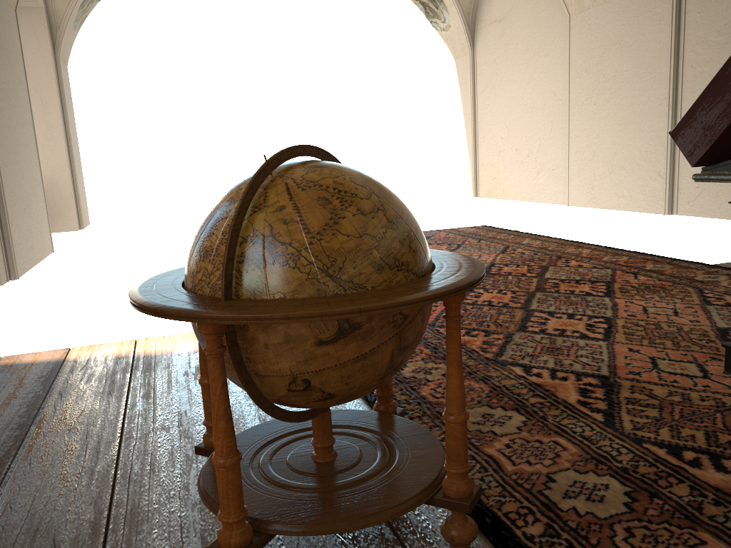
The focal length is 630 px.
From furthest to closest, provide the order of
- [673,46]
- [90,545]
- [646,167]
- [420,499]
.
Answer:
[646,167]
[673,46]
[90,545]
[420,499]

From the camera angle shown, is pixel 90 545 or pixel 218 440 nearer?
pixel 218 440

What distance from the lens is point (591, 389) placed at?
11.7 feet

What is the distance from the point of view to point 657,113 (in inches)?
468

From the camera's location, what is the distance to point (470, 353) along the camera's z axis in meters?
4.35

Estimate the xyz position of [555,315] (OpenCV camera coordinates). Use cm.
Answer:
(157, 23, 522)

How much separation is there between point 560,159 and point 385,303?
14.4 m

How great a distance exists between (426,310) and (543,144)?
1456 centimetres

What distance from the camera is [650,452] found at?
2.82 meters

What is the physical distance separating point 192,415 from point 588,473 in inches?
84.8

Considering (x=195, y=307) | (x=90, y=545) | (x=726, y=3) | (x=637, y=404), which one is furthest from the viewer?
(x=726, y=3)

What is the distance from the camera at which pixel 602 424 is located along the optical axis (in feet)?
10.3

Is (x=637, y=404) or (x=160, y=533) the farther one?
(x=637, y=404)

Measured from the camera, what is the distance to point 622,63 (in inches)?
496

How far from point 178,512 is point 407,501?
3.42 ft

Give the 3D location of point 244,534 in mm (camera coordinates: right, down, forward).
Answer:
(-381, 779, 1991)

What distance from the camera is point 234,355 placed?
196 centimetres

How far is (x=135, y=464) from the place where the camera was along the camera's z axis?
3.05 m

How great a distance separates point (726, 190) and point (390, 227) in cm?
1064

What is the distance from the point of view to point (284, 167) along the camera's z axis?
2.15m

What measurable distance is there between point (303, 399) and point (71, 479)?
1.50 meters

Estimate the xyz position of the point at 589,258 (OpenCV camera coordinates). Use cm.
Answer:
(272, -34, 768)

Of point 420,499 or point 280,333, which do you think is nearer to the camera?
point 280,333
